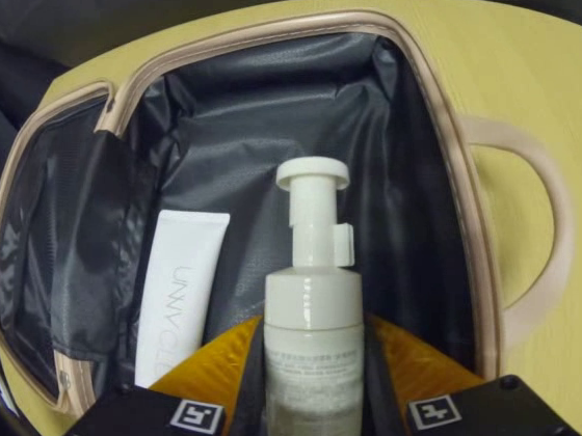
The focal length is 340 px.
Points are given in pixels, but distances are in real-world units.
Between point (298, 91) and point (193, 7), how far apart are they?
32.0 cm

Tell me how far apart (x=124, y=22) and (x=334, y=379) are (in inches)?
22.17

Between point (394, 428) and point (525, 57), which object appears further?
point (525, 57)

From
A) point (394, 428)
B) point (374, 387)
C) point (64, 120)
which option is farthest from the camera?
point (64, 120)

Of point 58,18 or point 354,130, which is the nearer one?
point 354,130

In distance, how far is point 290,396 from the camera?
10.4cm

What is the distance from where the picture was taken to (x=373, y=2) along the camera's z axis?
36.6 cm

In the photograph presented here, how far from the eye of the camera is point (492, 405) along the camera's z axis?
63 mm

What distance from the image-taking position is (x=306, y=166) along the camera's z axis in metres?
0.126

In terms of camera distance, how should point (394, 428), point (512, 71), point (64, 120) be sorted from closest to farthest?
point (394, 428) → point (512, 71) → point (64, 120)

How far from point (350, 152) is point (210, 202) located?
0.119 m

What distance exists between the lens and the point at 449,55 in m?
0.302

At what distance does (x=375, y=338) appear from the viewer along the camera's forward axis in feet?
0.379

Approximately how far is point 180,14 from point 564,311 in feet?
2.086

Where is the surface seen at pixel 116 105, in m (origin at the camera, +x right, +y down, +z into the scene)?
(-0.134, -0.095, 0.223)

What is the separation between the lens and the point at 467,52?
29.9 cm

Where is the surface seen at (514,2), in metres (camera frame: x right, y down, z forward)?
(0.350, -0.380, 0.346)

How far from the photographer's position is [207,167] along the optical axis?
0.917 feet

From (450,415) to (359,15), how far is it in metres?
0.271

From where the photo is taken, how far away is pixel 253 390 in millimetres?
92

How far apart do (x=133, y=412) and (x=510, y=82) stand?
1.326 ft

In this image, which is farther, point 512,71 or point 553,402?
point 512,71

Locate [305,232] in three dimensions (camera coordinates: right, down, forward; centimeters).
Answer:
(0.5, 0.6, 12.2)
